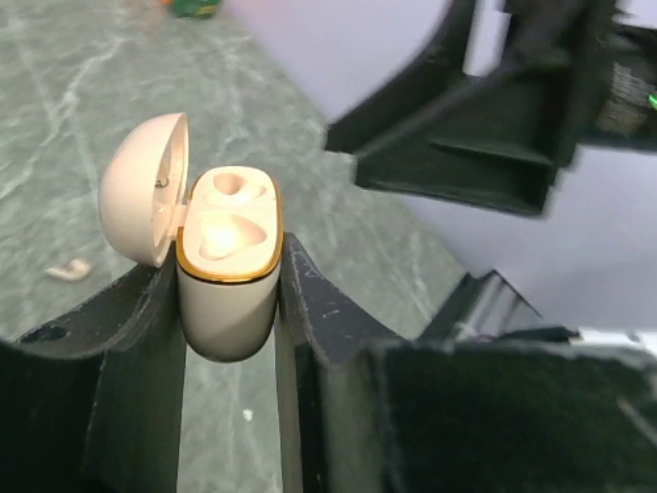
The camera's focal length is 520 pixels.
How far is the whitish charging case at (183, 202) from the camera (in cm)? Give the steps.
True size ≈ 5.1 cm
Opposite edges: (130, 134), (274, 317)
Apparent size = √((274 - 130)² + (317 - 134)²) = 233 px
Depth = focal length · true size / apparent size = 520 · 5.1 / 233 = 11.4 cm
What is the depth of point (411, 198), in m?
0.797
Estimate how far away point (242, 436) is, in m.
0.410
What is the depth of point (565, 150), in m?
0.206
